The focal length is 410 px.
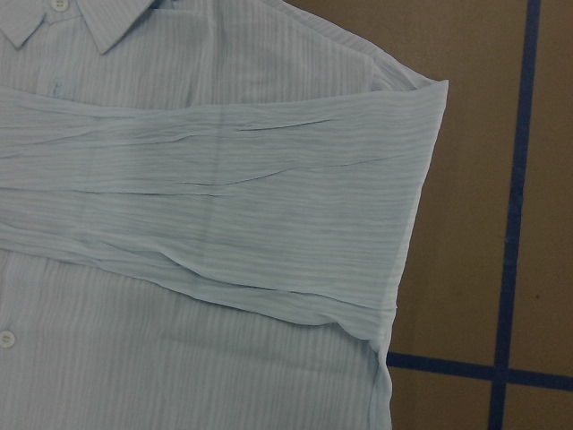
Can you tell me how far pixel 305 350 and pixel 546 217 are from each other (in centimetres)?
19.8

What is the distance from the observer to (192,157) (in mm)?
307

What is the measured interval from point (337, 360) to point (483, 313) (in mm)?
109

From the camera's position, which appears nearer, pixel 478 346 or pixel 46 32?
pixel 478 346

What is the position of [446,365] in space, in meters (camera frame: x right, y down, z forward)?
(0.111, 0.106, 0.289)

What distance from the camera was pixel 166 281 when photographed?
29.6 centimetres

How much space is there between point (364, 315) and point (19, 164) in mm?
275

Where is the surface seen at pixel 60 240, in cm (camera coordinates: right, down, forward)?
(-16.6, 2.0, 30.1)

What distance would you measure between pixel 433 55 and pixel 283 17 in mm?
119

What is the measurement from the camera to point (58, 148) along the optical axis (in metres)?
0.309

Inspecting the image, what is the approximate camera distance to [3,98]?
1.033 feet

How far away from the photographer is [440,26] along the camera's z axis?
0.317 metres

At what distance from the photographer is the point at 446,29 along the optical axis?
31.7 cm

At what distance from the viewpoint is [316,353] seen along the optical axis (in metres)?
0.289

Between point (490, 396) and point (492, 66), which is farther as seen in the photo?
point (492, 66)

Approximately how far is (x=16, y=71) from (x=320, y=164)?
0.805 ft

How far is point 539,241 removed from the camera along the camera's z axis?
0.975ft

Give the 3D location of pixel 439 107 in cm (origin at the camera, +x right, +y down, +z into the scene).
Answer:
(10.8, -7.6, 29.6)

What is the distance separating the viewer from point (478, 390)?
0.287 metres

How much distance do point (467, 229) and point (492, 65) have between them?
12.7 cm
